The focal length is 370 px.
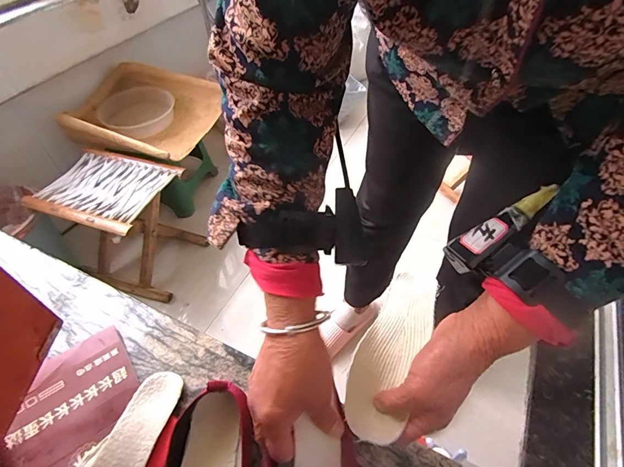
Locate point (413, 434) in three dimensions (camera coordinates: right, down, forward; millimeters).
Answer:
(88, 174, 319)

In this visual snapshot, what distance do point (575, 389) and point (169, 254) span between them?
117.1 centimetres

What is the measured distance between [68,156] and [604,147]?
157.5 centimetres

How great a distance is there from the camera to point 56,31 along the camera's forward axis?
1027mm

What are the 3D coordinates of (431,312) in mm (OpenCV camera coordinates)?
(132, 88, 406)

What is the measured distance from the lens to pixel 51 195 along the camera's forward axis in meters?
0.942

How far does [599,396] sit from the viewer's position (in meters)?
0.862

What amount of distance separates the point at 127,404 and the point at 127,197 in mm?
637

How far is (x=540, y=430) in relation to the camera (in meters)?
0.831

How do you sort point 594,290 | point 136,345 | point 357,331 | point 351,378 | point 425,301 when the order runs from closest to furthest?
point 594,290
point 351,378
point 425,301
point 136,345
point 357,331

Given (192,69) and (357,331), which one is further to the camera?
(192,69)

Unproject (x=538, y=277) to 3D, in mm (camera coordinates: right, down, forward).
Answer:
(172, 33, 279)

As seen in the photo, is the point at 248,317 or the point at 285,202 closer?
the point at 285,202

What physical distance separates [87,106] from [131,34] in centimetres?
30.8

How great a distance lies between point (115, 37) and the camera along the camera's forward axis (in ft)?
3.931

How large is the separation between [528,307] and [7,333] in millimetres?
458

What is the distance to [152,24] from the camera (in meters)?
1.321

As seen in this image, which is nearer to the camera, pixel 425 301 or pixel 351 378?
pixel 351 378

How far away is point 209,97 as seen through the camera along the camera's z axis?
1294 millimetres

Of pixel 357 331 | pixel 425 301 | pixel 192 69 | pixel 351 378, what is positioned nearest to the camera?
pixel 351 378

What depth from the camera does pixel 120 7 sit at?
1.157 metres

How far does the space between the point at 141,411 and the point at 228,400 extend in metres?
0.104

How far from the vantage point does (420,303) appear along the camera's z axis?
421 mm
